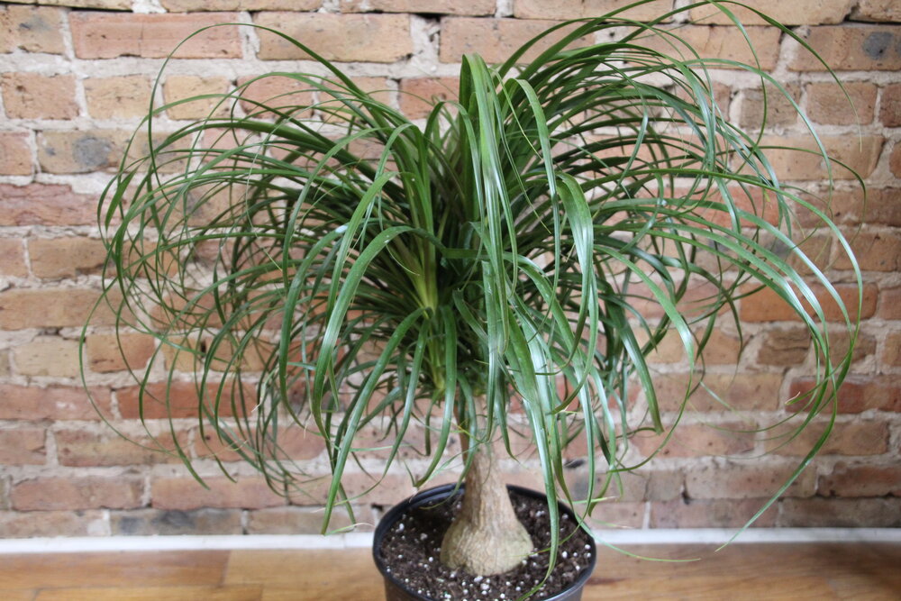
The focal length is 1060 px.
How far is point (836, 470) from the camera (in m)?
1.440
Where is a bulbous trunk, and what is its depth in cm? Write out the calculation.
Pixel: (485, 523)
Edges: (485, 444), (486, 575)
Span in pixels = sqrt((486 - 485)^2 + (575 - 444)^2) = 131 px
True span ≈ 14.0 cm
Depth = focal length * true span / span in pixels = 1060 * 14.0 / 131 = 113.3 cm
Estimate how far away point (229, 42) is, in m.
1.261
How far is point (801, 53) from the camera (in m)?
1.290
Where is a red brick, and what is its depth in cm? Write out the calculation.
Pixel: (154, 36)
Edges: (73, 34), (239, 38)
Span in pixels = sqrt((239 - 73)^2 + (38 - 34)^2) = 166 px
True span ≈ 19.6 cm
Depth = focal length * true span / span in pixels = 1060 * 19.6 / 166 = 125.2 cm
